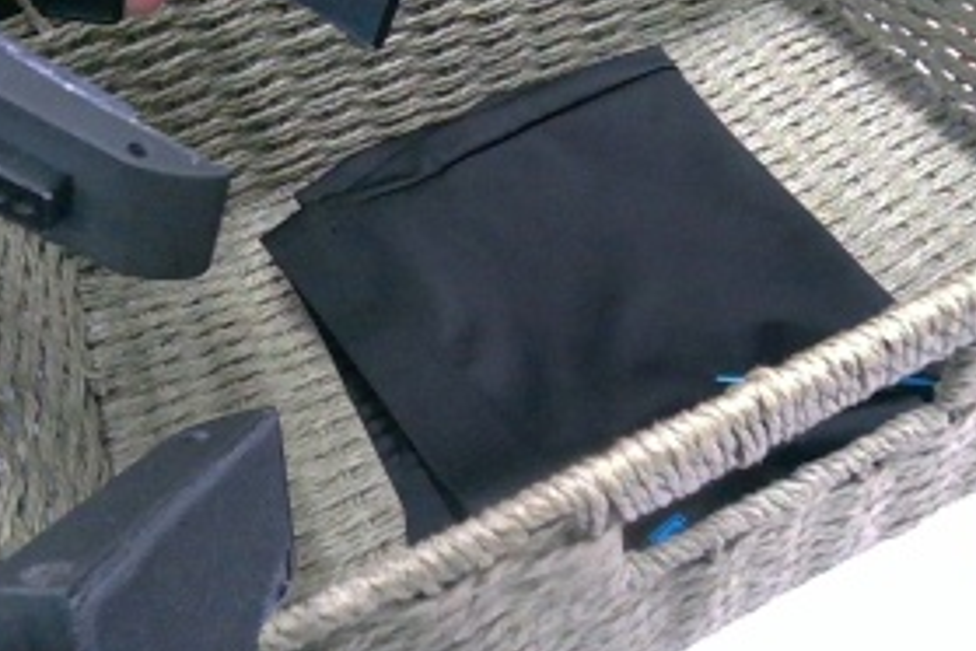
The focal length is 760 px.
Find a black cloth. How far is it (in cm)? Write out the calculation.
Location: (554, 260)
Endpoints: (351, 366), (759, 164)
Apparent size = sqrt((759 - 351)^2 + (366 - 164)^2) = 455 px
True size: about 16.8 cm
Depth = focal length * true size / apparent size = 760 * 16.8 / 455 = 28.1 cm
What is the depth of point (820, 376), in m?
0.130
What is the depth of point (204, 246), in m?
0.115
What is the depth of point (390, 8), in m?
0.180
